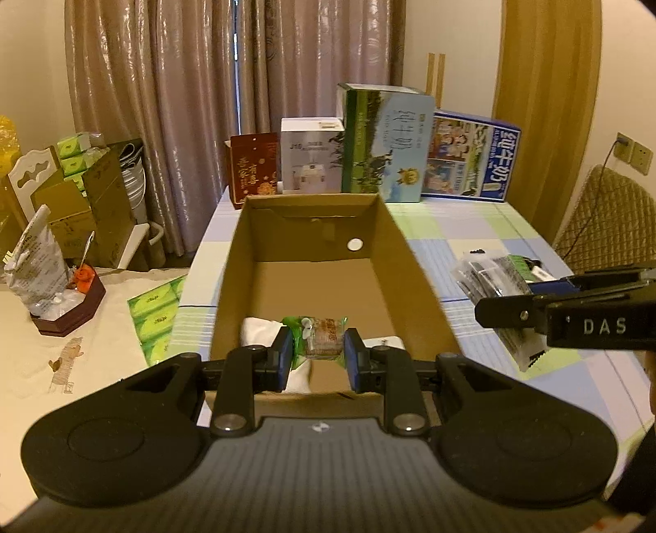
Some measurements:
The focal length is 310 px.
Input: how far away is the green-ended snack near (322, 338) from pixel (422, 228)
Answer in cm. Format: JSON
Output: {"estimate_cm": 55.4}
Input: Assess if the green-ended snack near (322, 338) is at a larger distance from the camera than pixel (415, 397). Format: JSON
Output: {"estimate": true}
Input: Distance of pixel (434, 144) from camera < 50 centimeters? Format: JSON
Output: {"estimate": false}
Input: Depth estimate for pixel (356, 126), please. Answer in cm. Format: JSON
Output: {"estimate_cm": 60.0}
